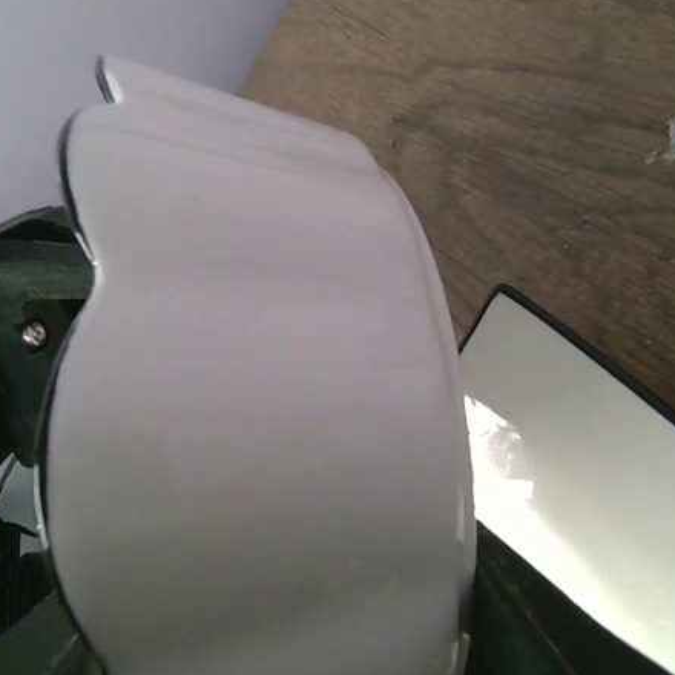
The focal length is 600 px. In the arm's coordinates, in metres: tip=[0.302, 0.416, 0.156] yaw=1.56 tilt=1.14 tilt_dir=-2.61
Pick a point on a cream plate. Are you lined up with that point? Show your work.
Cream plate: at (611, 474)
Going straight down, the gripper lands at: (646, 587)
Error right in the image ≈ 0.001 m
Error up in the image ≈ 0.031 m
Image right, in the arm's axes = (cos(yaw), sin(yaw)) = (cos(1.56), sin(1.56)) = (0.011, 1.000)
Image up, in the arm's axes = (-sin(yaw), cos(yaw)) = (-1.000, 0.011)
Move = error right × image right + error up × image up = 0.001 × (0.011, 1.000) + 0.031 × (-1.000, 0.011) = (-0.031, 0.001) m
New position = tip + move = (0.302, 0.416) + (-0.031, 0.001) = (0.271, 0.417) m
Distance to move = √((-0.031)² + 0.001²) = 0.031 m
Lined up (within 0.02 m)? 0.031 ≥ 0.02, so no
